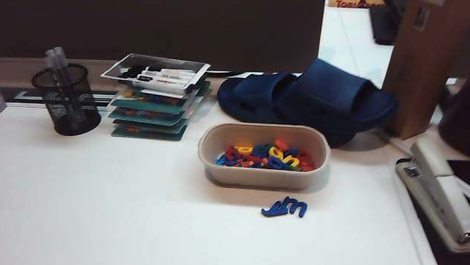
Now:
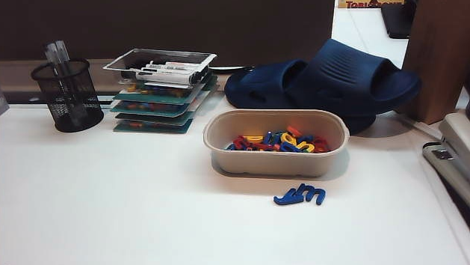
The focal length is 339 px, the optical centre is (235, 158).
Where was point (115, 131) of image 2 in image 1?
[113, 135]
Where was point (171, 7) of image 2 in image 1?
[167, 13]
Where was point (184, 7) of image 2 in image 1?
[179, 13]
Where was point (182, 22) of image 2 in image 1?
[177, 27]
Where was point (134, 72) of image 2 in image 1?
[130, 81]
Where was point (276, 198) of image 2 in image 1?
[263, 210]
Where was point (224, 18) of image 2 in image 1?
[218, 25]
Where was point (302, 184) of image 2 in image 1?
[287, 197]
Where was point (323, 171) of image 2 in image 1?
[307, 184]
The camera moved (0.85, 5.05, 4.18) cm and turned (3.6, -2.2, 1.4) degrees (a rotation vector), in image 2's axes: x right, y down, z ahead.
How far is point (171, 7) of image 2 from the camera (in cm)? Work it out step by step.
Match in image 1: (167, 13)
Lens distortion: small
Without the rotation = (167, 13) rotated by (-3.6, 2.2, -1.4) degrees = (179, 40)
Parallax in y = 40 − 7 = 33 px
Pixels from centre = 40 − 158 = -118 px
Depth = (focal length × move down − pixels from centre × move ahead) / parallax = (339 × 5.05 − (-118) × 4.18) / 33 = (1711.95 − (-493.24)) / 33 = 2205.19 / 33 = 66.8 cm
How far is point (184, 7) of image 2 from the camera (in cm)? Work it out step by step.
Match in image 1: (179, 13)
Lens distortion: small
Without the rotation = (179, 13) rotated by (-3.6, 2.2, -1.4) degrees = (190, 40)
Parallax in y = 40 − 7 = 33 px
Pixels from centre = 40 − 158 = -118 px
Depth = (focal length × move down − pixels from centre × move ahead) / parallax = (339 × 5.05 − (-118) × 4.18) / 33 = (1711.95 − (-493.24)) / 33 = 2205.19 / 33 = 66.8 cm
